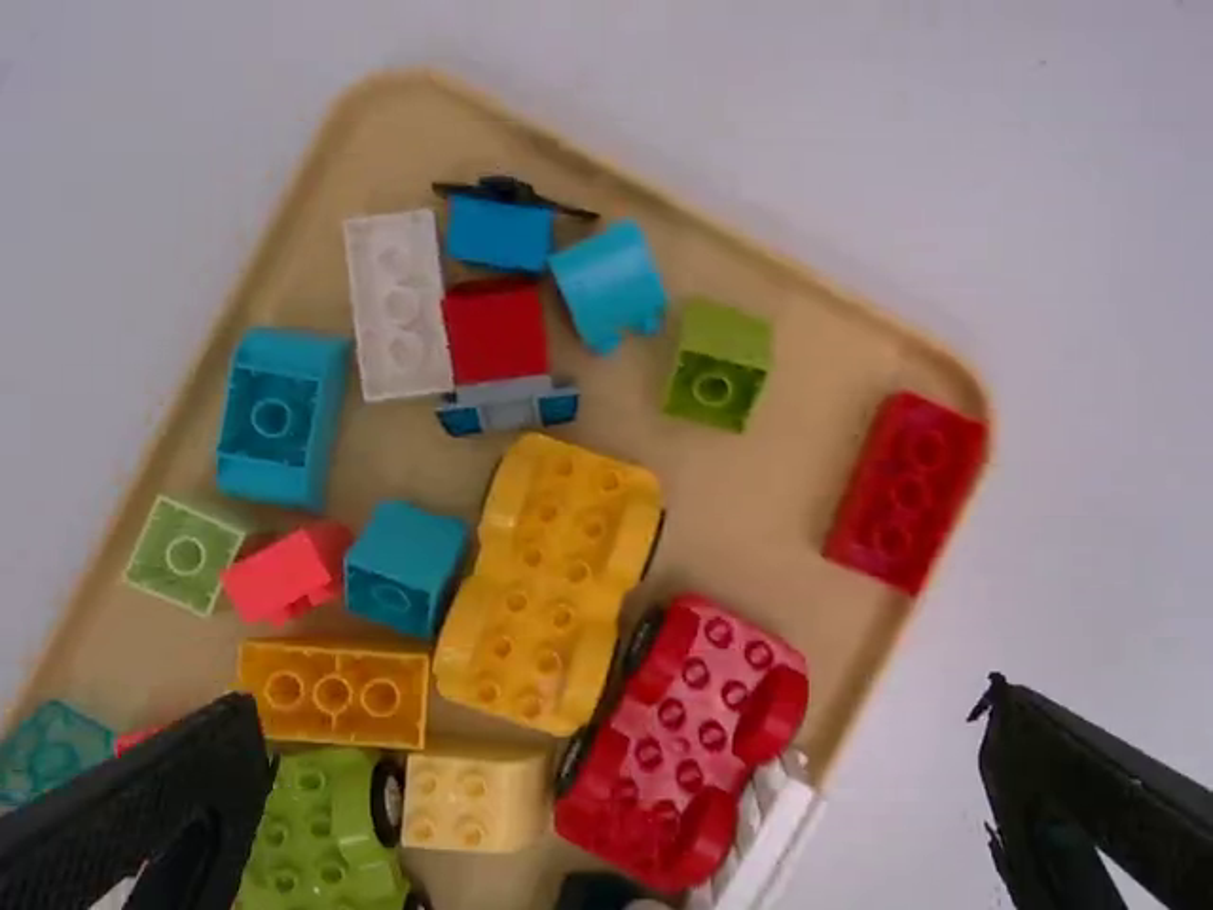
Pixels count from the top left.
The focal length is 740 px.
**Would you need to add to the block located at (406,558)'s x-coordinate to reach the centre's x?
(a) yes (b) no**
(a) yes

**If this photo were flipped top-to-bottom, on which side would the block located at (406,558) appear, left or right?
(a) right (b) left**
(b) left

